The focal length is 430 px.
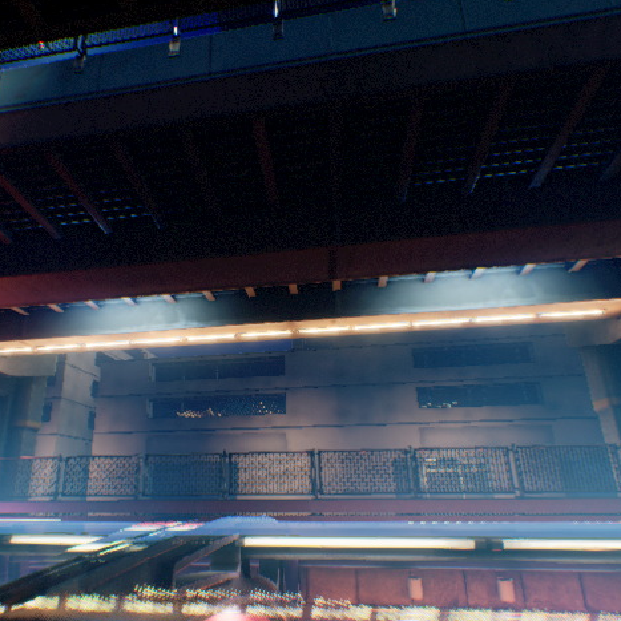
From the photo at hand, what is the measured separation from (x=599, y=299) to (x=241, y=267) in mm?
13284

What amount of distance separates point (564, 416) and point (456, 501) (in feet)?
81.4

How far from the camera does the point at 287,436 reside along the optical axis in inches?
1222

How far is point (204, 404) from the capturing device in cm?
3338

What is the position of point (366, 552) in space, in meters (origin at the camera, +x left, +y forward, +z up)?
(-0.54, 3.98, -2.35)

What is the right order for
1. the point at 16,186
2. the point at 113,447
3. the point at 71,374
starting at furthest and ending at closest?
the point at 71,374
the point at 113,447
the point at 16,186

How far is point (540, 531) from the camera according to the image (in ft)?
13.1

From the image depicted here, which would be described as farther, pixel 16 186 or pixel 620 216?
pixel 620 216

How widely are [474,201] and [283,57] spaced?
6219 millimetres

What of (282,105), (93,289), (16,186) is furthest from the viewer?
(93,289)

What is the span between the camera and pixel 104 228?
1285 cm

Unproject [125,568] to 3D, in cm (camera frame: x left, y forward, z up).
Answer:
(83, 173, -116)

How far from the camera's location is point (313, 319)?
1738cm

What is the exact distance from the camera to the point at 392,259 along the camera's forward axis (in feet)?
43.5

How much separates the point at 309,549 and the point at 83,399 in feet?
125

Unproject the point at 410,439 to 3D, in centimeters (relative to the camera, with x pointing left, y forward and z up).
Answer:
(-702, 3057, -936)

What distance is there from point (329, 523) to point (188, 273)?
10528mm

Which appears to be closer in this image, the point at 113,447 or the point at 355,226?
the point at 355,226

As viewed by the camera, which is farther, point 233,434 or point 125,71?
point 233,434

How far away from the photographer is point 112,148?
10.4 meters

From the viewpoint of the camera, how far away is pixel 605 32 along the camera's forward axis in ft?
32.5

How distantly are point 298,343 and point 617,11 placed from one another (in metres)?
52.0

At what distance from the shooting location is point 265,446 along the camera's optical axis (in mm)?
31121
